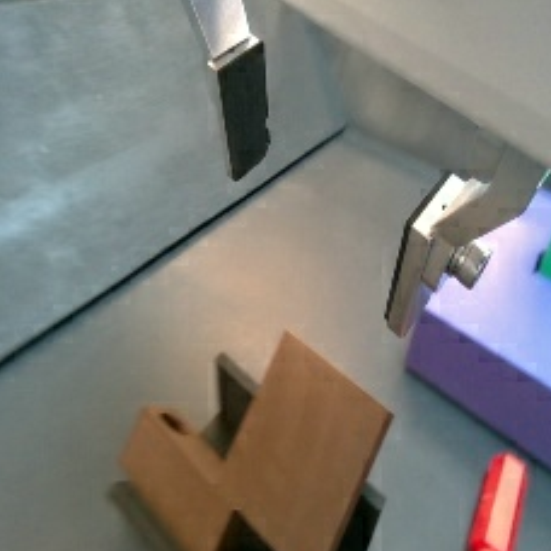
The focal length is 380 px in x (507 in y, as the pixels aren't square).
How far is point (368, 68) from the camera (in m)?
0.552
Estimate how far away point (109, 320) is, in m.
0.319
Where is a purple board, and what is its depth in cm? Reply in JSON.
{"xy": [511, 351], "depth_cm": 25.9}
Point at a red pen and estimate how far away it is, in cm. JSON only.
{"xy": [491, 540], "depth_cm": 21.7}
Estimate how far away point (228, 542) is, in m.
0.197
